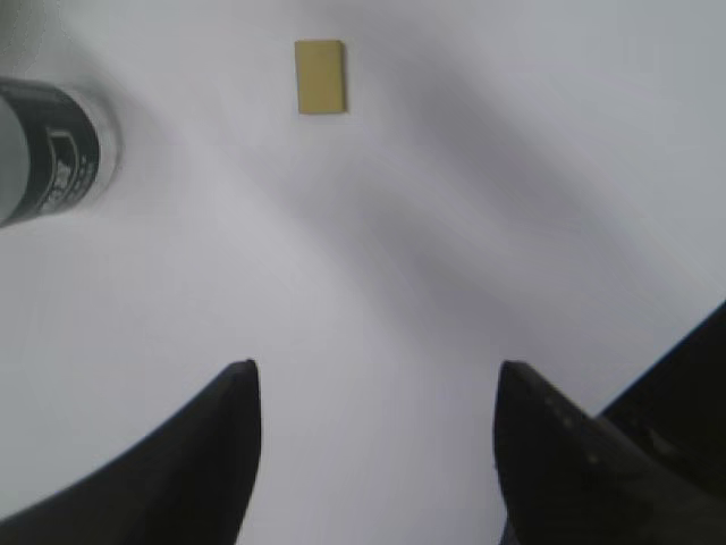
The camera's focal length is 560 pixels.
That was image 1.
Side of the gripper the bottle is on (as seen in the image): left
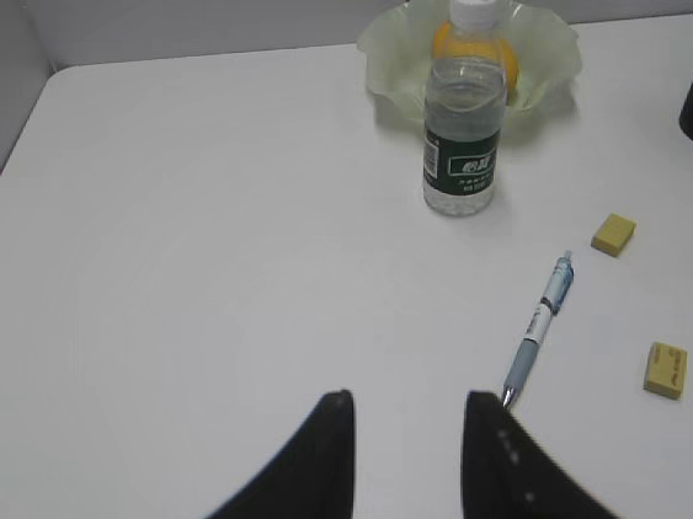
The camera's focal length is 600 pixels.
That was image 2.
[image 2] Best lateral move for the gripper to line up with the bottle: right.
